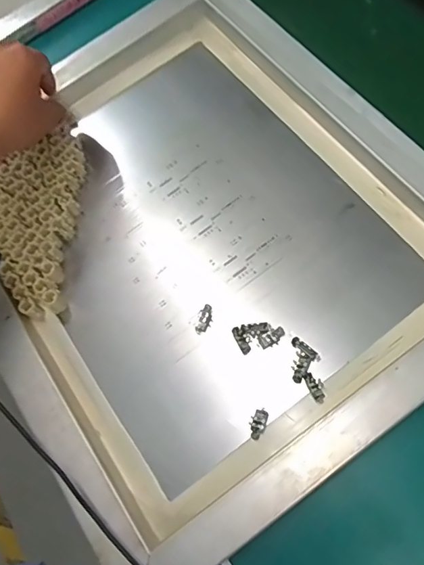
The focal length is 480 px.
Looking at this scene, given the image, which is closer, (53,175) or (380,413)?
(380,413)

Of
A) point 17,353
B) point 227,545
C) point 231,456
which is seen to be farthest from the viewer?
point 17,353

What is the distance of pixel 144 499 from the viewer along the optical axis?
1.227 feet

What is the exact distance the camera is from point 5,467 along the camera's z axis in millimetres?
1186

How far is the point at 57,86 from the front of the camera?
55.3 cm

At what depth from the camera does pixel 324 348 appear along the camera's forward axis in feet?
1.311

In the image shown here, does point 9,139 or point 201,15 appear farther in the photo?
point 201,15

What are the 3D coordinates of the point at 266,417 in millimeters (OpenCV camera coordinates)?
(45, 111, 379)

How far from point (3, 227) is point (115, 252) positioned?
0.370 feet

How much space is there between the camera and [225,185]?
1.597 ft

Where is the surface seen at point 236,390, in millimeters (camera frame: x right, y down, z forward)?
(21, 93, 398)

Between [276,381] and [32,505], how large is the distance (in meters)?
0.997

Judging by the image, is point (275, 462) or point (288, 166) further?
point (288, 166)

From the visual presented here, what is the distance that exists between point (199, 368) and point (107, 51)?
375 millimetres

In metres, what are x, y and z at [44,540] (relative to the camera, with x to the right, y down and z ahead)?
(-0.385, 0.597, 1.090)

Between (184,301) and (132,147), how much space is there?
196 mm

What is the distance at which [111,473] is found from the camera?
38.6 centimetres

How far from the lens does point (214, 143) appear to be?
1.668 feet

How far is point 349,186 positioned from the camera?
0.450 m

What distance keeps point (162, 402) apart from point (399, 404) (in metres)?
0.198

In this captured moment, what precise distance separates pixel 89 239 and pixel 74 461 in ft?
0.721

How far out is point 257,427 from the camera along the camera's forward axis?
1.227 feet

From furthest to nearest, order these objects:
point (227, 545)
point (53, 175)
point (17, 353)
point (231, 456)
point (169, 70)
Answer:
point (169, 70)
point (53, 175)
point (17, 353)
point (231, 456)
point (227, 545)
